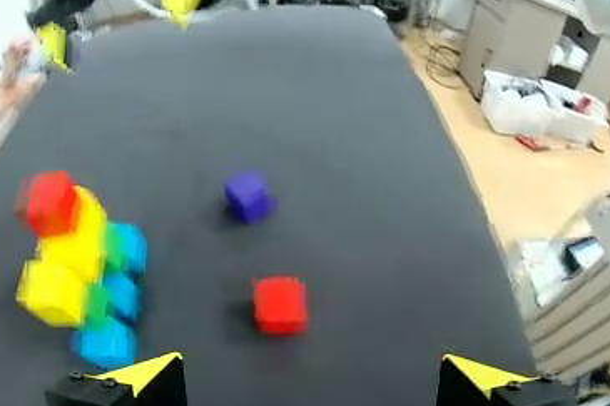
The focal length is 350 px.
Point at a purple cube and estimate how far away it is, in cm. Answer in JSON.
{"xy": [251, 203], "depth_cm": 29.7}
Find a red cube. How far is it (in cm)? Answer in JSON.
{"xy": [281, 308], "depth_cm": 24.3}
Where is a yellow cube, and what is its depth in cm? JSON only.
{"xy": [50, 291], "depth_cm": 17.6}
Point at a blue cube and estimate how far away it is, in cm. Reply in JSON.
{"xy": [106, 345], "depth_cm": 21.6}
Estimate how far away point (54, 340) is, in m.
0.240
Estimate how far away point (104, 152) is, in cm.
37.1
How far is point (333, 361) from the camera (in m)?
0.250
